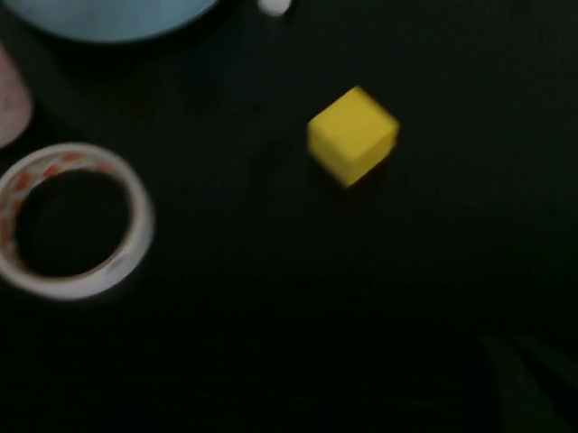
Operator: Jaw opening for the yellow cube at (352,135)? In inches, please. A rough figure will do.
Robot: Best guess: 2 in.
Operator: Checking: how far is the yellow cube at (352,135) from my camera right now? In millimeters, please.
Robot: 323 mm or so.
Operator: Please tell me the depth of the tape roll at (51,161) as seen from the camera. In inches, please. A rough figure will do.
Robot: 14 in from the camera.
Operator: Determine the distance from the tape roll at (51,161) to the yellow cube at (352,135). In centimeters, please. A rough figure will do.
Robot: 19 cm or so.
